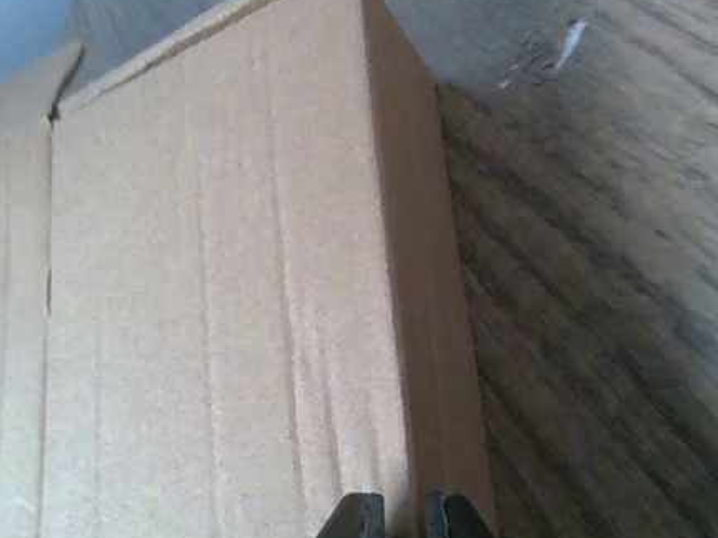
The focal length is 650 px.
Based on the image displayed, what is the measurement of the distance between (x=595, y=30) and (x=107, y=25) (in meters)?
0.399

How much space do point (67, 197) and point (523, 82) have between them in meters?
0.111

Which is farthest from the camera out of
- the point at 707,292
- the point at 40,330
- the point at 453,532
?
the point at 40,330

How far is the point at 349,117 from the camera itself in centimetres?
11.6

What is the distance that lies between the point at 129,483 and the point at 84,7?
0.487m

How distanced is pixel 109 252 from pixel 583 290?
10.2 cm

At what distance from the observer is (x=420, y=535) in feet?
0.297

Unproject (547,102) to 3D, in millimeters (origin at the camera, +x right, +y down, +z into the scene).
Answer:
(41, -36, 139)

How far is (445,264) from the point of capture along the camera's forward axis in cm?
13.8

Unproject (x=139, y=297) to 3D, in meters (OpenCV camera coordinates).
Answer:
(-0.046, 0.006, 0.138)

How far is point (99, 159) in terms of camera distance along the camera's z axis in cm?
15.6

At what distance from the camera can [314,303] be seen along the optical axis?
0.111 metres

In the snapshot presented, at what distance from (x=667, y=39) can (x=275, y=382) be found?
95mm

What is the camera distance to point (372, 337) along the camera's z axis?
0.337 ft

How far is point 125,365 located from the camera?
5.38 inches

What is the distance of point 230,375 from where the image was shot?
11.8cm

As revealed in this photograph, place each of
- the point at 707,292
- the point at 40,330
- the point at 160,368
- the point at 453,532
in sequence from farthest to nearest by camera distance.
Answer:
the point at 40,330, the point at 160,368, the point at 707,292, the point at 453,532

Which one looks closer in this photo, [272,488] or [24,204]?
[272,488]

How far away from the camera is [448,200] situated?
0.154 m

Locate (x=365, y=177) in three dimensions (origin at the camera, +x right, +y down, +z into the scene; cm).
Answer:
(0.1, -1.5, 11.1)

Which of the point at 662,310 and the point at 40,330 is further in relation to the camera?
the point at 40,330

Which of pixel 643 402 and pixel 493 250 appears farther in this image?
pixel 493 250
